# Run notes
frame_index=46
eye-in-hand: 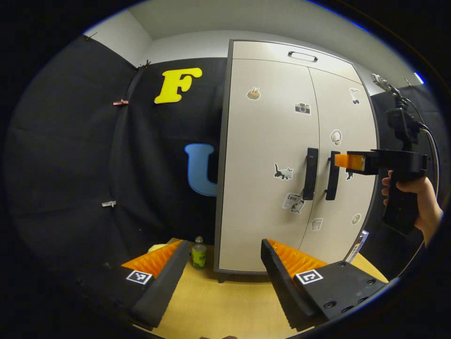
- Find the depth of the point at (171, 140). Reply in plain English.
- Relative to the camera, the point at (171, 140) sits at a depth of 80.8 cm.
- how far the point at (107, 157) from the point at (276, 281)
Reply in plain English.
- In the real scene, the point at (107, 157) and the point at (276, 281) are separated by 109.3 cm, point to point.
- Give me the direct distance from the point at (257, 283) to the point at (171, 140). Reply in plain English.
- The vector from the point at (257, 283) to the point at (171, 140) has a length of 94.9 cm.
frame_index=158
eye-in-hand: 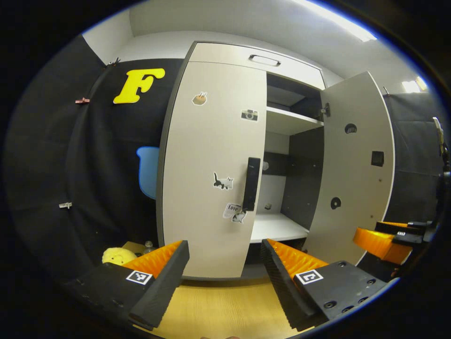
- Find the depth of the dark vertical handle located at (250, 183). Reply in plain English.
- Along the camera's viewing axis, the dark vertical handle located at (250, 183) is 35.2 cm out.
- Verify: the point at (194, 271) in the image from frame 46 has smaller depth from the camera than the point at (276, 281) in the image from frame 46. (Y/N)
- N
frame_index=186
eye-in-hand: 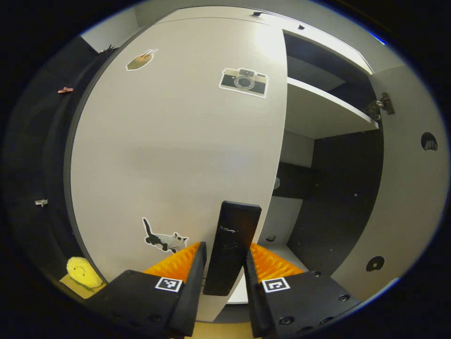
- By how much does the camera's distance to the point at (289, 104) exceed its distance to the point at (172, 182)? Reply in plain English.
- Relative to the point at (172, 182), the point at (289, 104) is further back by 10.3 cm.
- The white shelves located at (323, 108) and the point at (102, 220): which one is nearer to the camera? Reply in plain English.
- Measured from the camera, the closer of the white shelves located at (323, 108) and the point at (102, 220) is the point at (102, 220).
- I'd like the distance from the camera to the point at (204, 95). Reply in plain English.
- Along the camera's viewing axis, the point at (204, 95) is 13.2 cm out.
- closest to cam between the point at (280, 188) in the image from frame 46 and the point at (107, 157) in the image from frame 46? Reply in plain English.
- Of the point at (107, 157) in the image from frame 46 and the point at (280, 188) in the image from frame 46, the one nearer the lens is the point at (280, 188) in the image from frame 46.
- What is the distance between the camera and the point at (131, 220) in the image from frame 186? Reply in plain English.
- Seen from the camera, the point at (131, 220) in the image from frame 186 lies at a depth of 13.4 cm.
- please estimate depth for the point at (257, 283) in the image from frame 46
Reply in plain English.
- The point at (257, 283) in the image from frame 46 has a depth from the camera of 47.3 cm.
